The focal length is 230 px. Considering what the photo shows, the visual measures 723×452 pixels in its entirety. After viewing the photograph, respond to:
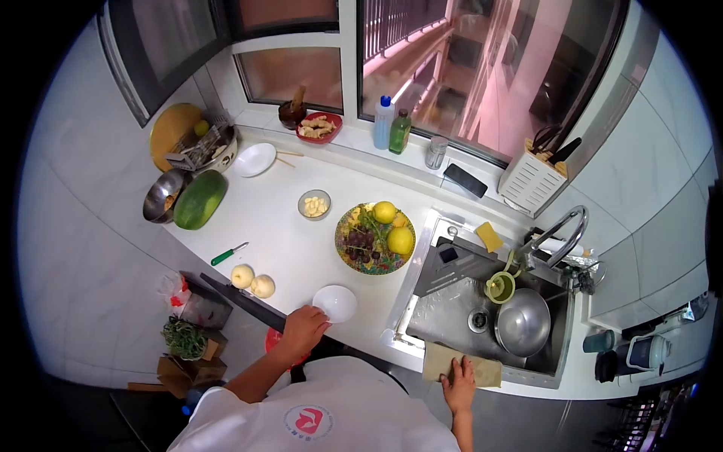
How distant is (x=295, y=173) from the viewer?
35.01 inches

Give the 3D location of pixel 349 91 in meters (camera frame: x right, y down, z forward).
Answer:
(-0.082, -0.541, 0.736)

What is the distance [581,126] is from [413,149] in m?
0.614

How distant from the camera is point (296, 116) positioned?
0.833 m

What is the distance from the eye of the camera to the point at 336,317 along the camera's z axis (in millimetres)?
599

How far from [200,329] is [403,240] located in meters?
1.455

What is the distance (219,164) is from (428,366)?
3.805 ft

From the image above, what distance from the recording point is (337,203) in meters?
0.798

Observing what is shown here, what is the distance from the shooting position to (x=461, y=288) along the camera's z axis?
932mm

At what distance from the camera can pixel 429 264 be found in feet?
2.429

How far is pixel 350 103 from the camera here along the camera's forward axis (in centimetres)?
78.3

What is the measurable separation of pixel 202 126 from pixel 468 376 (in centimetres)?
155.1

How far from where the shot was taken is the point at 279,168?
91.5cm

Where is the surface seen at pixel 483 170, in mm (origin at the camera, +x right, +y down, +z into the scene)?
(418, -249, 775)

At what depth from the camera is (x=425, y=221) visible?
0.803m

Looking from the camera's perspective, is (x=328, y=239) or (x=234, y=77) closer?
(x=328, y=239)

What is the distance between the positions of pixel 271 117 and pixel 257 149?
221 mm

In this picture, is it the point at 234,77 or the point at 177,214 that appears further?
the point at 234,77

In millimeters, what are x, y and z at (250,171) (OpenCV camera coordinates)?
(-541, -294, 905)

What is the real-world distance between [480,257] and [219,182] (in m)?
1.088
